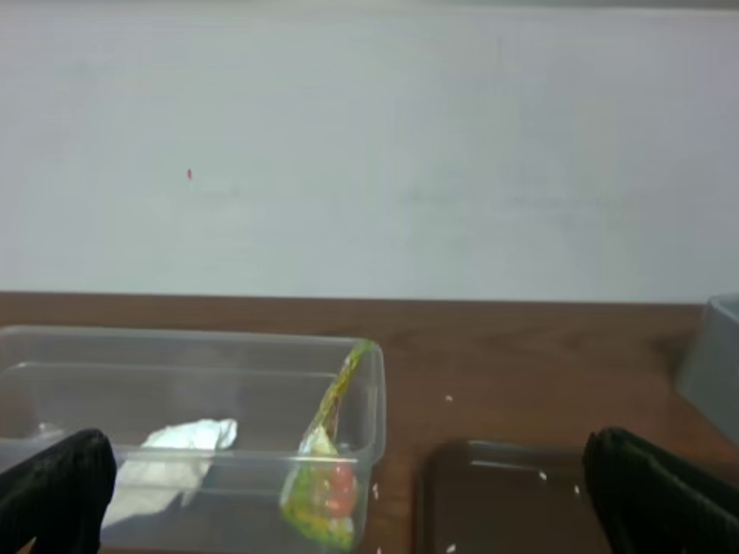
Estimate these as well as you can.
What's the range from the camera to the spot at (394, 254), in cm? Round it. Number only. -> 65
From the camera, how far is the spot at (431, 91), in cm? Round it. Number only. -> 57
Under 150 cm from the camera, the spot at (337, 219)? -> Yes
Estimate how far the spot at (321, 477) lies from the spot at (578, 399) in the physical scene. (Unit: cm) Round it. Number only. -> 31
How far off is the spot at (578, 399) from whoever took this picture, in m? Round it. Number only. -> 0.50
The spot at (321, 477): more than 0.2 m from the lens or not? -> Yes
